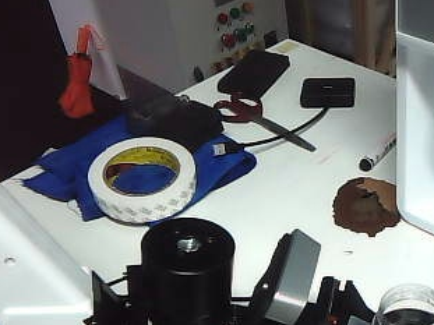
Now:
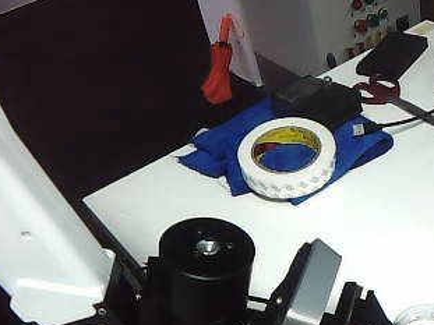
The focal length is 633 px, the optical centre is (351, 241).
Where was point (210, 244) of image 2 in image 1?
moved
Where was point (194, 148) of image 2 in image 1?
[41, 170]
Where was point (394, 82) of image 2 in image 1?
[256, 101]
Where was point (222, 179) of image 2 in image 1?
[72, 203]
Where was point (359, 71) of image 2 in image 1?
[220, 89]
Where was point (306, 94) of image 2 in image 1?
[162, 112]
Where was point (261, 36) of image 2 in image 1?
[123, 49]
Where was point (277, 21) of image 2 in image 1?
[139, 33]
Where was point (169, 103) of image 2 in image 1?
[22, 118]
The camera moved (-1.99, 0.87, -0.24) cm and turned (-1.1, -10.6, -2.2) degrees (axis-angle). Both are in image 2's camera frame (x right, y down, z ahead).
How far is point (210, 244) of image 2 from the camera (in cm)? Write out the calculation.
In image 1: it moved, so can't triangulate
Depth by eye ≈ 43.1 cm
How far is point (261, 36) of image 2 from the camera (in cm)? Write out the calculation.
In image 1: (123, 49)
Lens distortion: small
With the camera's turn undone = (123, 49) rotated by (1.1, 10.6, 2.2) degrees = (255, 39)
Parallax in x = 255 − 261 = -6 px, too small to triangulate
Depth by eye ≈ 225.7 cm
